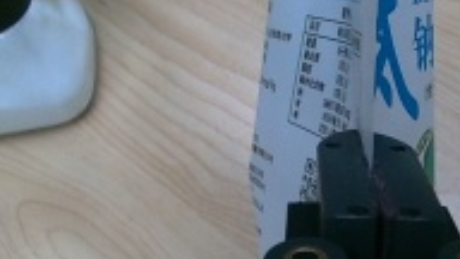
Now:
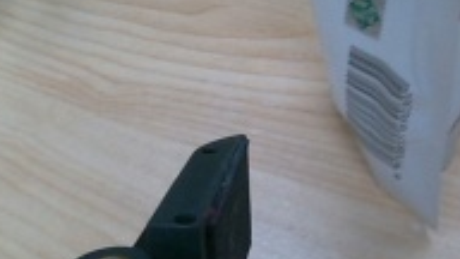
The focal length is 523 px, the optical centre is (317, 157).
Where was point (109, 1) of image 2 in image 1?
[214, 61]
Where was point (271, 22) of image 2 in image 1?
hidden
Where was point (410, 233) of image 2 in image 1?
out of view
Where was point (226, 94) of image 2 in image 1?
hidden
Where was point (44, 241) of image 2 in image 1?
out of view
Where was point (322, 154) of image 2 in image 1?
out of view
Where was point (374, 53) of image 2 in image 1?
out of view
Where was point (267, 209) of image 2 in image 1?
out of view
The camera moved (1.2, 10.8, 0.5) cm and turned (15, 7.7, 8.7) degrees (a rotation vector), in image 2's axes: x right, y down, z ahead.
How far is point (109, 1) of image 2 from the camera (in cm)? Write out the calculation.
Match in image 1: (214, 61)
Lens distortion: small
With the camera's turn undone = (214, 61) rotated by (-15, -7.7, -8.7) degrees = (136, 220)
Shift in y = 220 - 1 = 219 px
Pixels from centre = 220 - 157 = 63 px
Depth = (focal length · move down - pixels from centre · move ahead) / shift = (523 · 10.8 - 63 · 0.5) / 219 = (5648.4 - 31.5) / 219 = 5616.9 / 219 = 25.6 cm
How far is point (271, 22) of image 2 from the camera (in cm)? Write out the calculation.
Match in image 1: hidden, so can't triangulate
Depth by eye ≈ 23.8 cm
